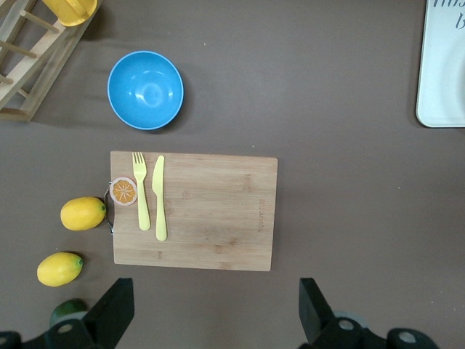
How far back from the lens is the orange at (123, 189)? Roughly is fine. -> about 558 millimetres
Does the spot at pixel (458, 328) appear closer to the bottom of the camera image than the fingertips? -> yes
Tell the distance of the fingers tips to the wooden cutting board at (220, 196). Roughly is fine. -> about 399 millimetres
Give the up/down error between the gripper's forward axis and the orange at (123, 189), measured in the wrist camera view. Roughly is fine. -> up by 4 millimetres
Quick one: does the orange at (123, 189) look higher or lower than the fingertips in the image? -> higher
